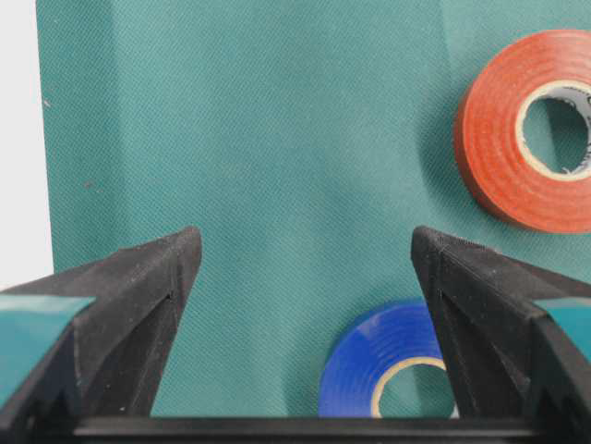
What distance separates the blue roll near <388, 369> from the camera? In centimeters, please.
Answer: It's about 20.8 centimeters away.
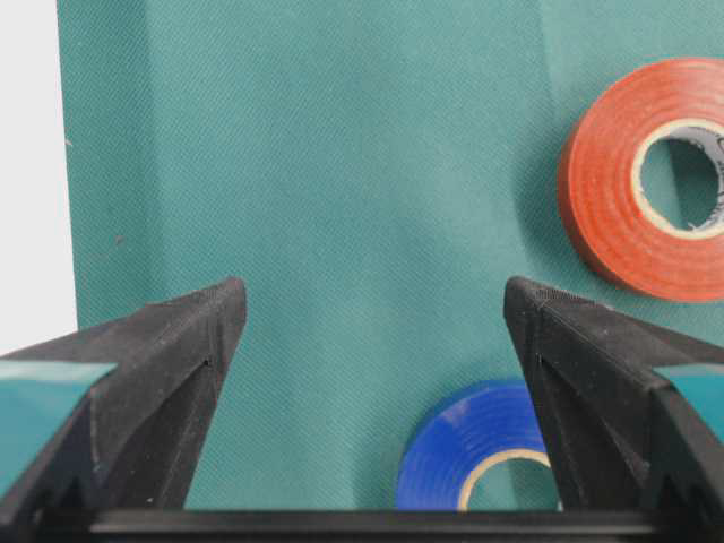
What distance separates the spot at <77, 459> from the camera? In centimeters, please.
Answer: It's about 9.5 centimeters away.
